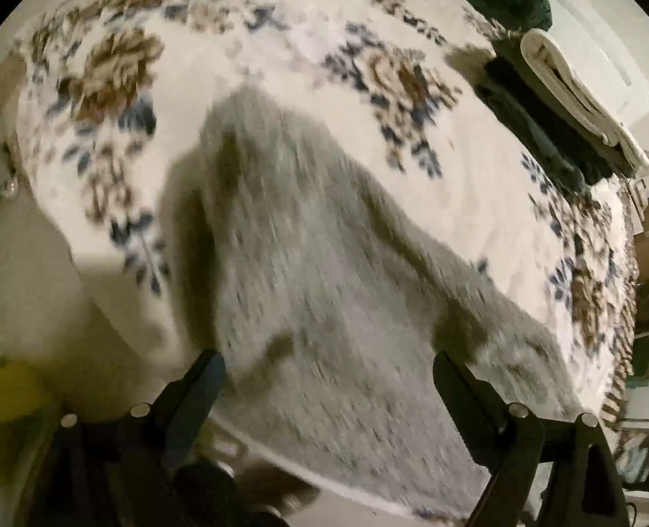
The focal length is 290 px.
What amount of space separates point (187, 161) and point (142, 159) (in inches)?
1.97

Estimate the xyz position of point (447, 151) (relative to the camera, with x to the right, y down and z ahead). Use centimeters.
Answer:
(14.7, -13.5, 30.3)

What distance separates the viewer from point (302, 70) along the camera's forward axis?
27.5 cm

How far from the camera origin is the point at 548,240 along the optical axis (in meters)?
0.334

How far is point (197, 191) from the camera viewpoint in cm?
22.6

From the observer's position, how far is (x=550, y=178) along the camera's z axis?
0.379m

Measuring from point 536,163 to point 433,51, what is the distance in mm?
268

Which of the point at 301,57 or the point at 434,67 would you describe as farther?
the point at 434,67

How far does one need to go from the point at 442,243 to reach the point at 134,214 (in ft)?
0.968

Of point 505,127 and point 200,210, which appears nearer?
point 200,210

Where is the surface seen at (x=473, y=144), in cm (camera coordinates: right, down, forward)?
(20.0, -16.2, 32.5)

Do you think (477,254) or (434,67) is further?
(434,67)

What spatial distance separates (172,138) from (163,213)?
0.081 metres

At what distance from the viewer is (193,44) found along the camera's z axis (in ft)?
0.825

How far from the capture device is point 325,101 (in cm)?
27.0

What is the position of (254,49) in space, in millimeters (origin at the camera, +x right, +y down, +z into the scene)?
(-86, -260, 268)

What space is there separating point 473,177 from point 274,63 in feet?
0.901

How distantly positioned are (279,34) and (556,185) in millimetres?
514

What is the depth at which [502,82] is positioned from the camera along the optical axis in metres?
0.344

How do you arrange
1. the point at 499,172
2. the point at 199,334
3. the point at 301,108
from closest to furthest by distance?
1. the point at 199,334
2. the point at 301,108
3. the point at 499,172

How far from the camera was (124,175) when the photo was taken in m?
0.215

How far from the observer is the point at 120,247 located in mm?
203

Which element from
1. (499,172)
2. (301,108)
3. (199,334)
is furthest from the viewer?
(499,172)
